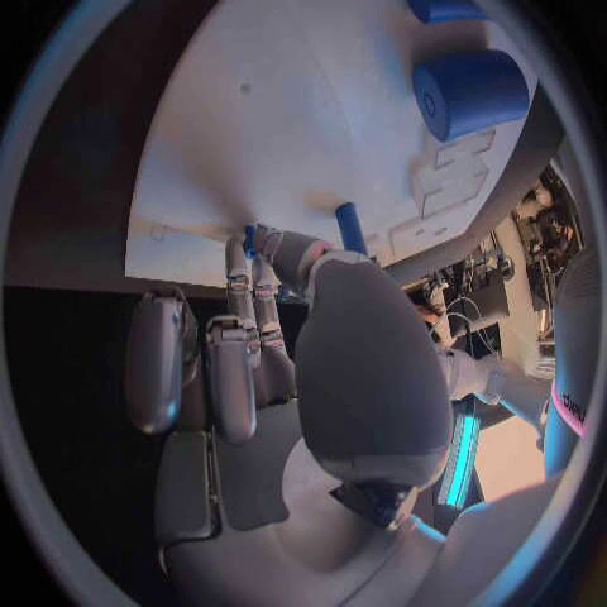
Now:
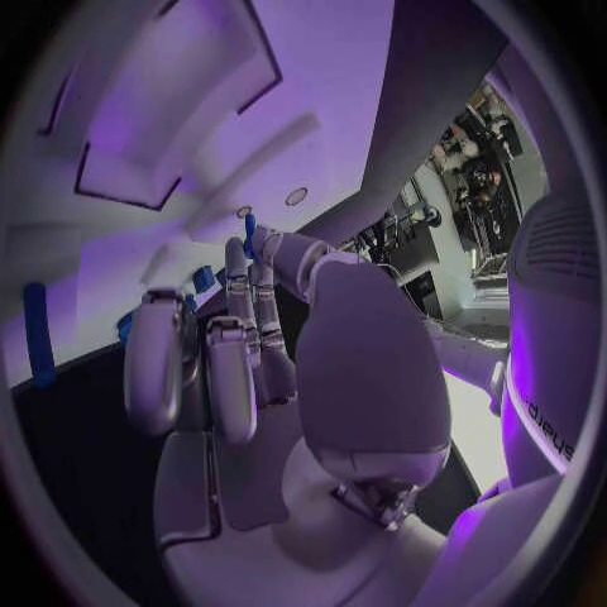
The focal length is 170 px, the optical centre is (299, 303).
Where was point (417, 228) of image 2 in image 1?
[492, 276]
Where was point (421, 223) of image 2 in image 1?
[496, 271]
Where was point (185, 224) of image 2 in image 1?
[397, 226]
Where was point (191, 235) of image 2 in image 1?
[392, 234]
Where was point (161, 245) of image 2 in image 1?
[379, 232]
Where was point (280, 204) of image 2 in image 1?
[431, 233]
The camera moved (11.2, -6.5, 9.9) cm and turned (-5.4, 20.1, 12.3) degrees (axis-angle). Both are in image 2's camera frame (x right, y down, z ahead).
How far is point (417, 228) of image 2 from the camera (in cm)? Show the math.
Match in image 1: (492, 276)
Lens distortion: too large to triangulate
Depth ≈ 122.5 cm
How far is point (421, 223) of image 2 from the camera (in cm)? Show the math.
Match in image 1: (496, 271)
Lens distortion: too large to triangulate
Depth ≈ 120.7 cm
